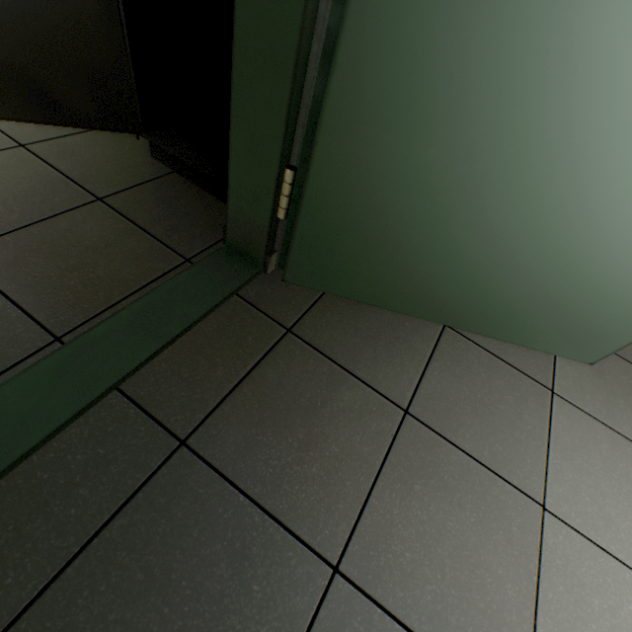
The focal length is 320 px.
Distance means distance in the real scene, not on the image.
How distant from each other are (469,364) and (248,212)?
1054mm

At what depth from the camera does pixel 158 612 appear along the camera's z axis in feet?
2.15

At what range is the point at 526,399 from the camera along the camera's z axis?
1250 millimetres

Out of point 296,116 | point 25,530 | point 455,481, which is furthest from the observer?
point 455,481

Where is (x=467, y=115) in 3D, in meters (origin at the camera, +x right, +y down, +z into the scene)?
(0.37, -0.49, 0.76)

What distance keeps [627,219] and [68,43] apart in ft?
6.65

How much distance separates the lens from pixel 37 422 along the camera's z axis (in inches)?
30.8

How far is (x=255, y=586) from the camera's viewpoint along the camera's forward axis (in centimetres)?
72

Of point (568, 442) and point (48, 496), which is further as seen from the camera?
point (568, 442)

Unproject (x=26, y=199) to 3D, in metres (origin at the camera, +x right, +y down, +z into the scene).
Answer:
(-1.14, -0.46, 1.24)

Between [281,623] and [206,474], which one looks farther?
[206,474]

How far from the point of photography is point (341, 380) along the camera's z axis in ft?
3.59

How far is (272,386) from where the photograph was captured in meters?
1.02

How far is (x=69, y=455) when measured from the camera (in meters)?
0.78

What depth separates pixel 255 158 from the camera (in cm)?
100

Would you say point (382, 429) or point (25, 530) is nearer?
point (25, 530)

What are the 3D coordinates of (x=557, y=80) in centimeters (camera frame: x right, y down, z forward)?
(53, -52, 69)

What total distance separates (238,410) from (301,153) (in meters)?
0.79

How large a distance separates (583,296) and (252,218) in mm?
1229

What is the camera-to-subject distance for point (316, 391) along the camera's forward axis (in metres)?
1.05

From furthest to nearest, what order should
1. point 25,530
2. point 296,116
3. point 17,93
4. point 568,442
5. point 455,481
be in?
1. point 17,93
2. point 568,442
3. point 455,481
4. point 296,116
5. point 25,530

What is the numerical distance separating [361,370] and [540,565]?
0.73 m

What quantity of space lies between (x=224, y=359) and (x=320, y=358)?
33 cm
